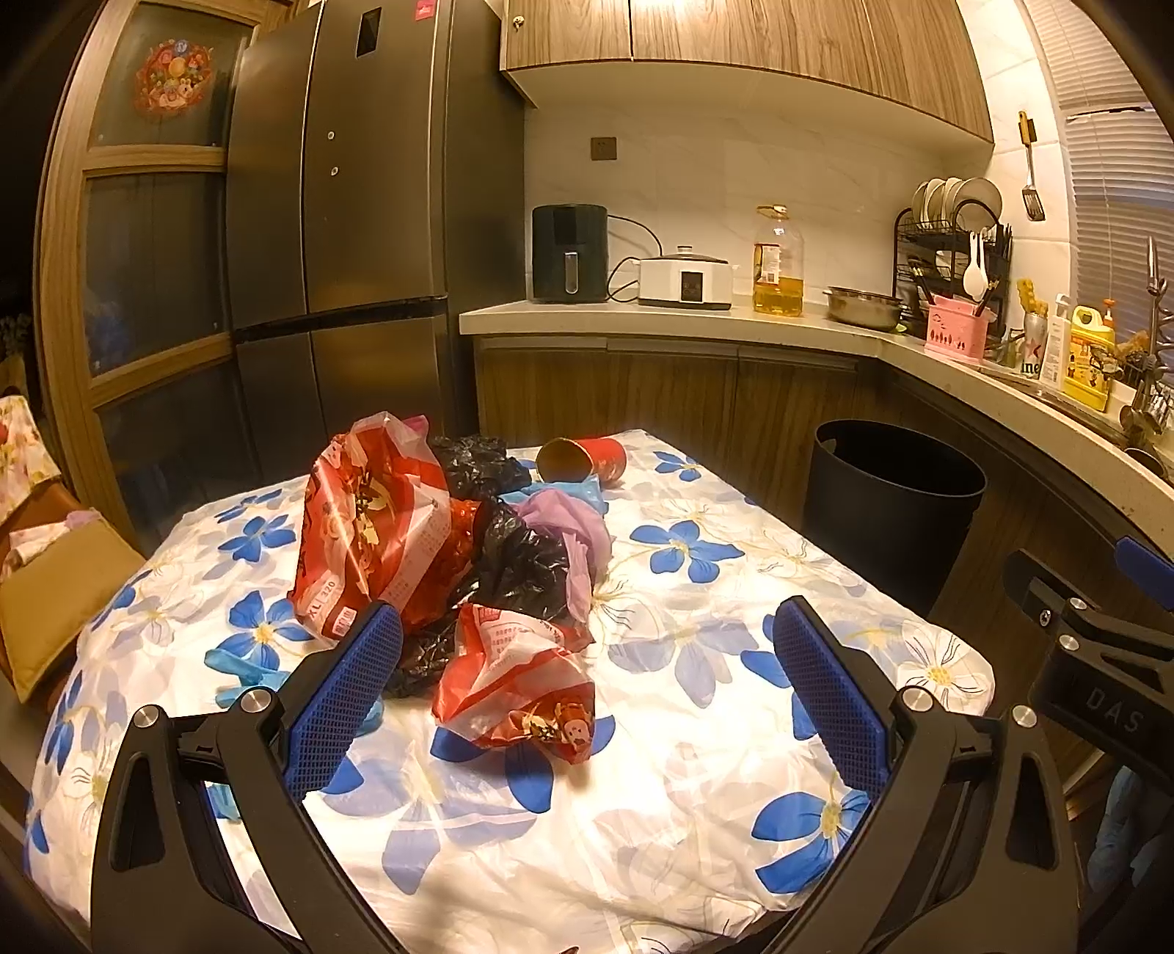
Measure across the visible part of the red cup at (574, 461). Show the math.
True size ≈ 10.3 cm
Opposite edges: (536, 461), (626, 461)
Size in pixels = 626 − 536 = 90 px
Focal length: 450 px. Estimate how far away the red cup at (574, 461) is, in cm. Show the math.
Depth = focal length × true size / size in pixels = 450 × 10.3 / 90 = 51.5 cm
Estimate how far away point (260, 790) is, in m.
0.041
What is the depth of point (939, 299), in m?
0.757
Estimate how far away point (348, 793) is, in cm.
16.9
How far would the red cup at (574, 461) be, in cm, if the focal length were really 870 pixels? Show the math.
Depth = focal length × true size / size in pixels = 870 × 10.3 / 90 = 99.6 cm
